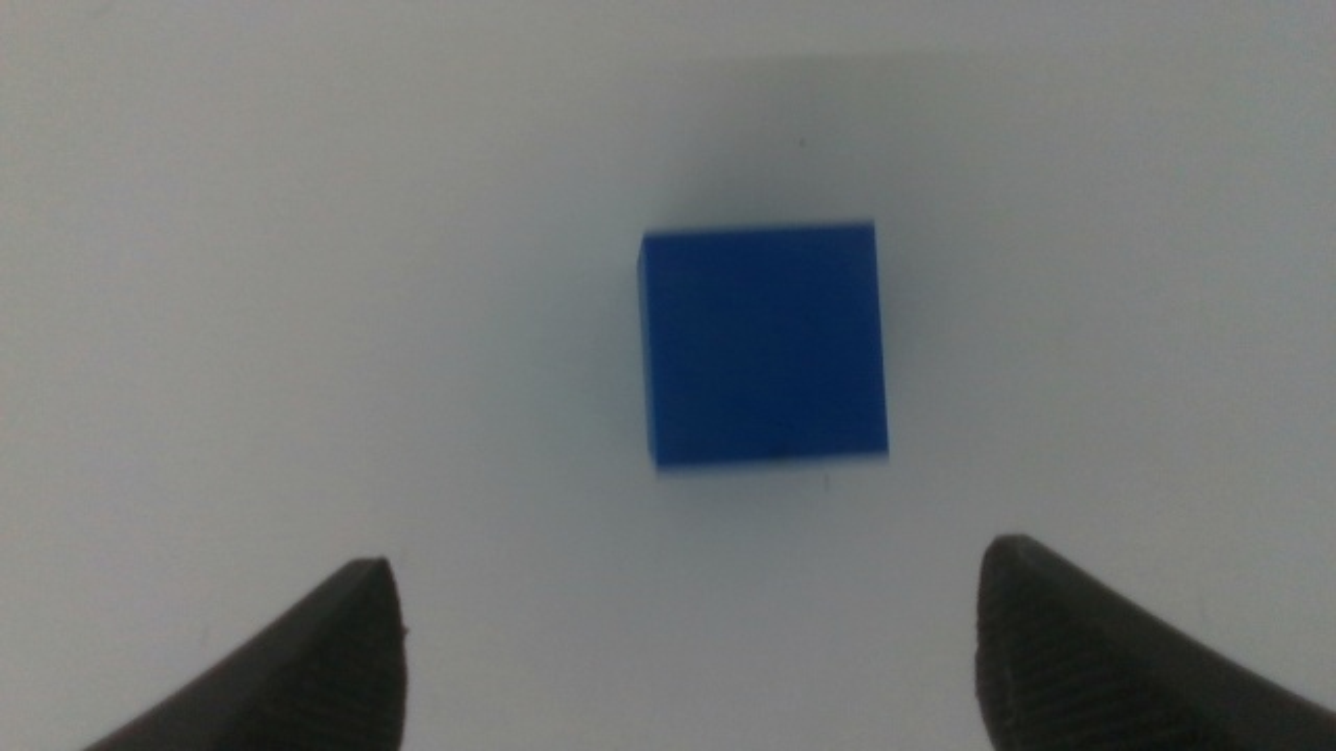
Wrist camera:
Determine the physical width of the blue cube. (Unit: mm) 52
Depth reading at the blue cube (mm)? 201
